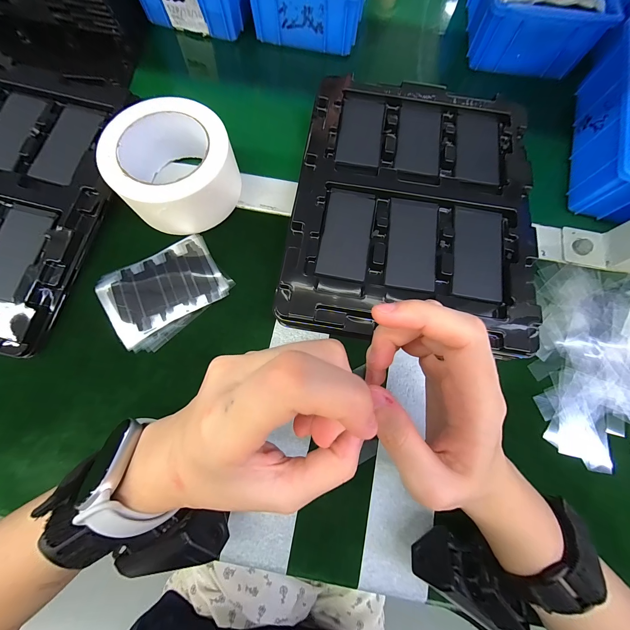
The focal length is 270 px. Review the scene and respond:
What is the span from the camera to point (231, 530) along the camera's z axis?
0.212 m

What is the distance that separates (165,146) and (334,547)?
0.404 m

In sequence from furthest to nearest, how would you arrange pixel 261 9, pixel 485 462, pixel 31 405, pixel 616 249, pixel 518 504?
pixel 261 9, pixel 616 249, pixel 31 405, pixel 518 504, pixel 485 462

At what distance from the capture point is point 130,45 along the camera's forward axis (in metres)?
0.341

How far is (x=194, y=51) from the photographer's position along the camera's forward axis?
1.267 ft

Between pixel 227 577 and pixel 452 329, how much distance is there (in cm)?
39.9

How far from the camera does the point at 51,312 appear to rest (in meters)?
0.253

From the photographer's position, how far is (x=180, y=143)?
11.65 inches

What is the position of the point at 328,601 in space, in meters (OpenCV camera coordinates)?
(0.018, 0.379, 0.360)

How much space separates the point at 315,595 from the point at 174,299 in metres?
0.414

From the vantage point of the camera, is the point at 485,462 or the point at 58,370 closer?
the point at 485,462

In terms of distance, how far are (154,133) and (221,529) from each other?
351mm

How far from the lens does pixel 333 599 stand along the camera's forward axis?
0.360 meters

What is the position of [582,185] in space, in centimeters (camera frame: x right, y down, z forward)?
(27.6, -13.4, 28.1)

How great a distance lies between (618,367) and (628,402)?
3.1 centimetres

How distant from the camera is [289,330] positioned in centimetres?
25.6

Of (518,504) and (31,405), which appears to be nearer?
(518,504)

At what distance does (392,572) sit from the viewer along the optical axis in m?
0.208

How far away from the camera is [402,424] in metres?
0.125

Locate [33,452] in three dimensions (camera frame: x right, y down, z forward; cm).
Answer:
(-23.6, 11.5, 22.7)

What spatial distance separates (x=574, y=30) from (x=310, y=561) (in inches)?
23.35

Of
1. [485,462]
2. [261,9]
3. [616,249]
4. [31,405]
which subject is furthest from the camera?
[261,9]

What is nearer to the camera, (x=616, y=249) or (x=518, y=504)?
(x=518, y=504)
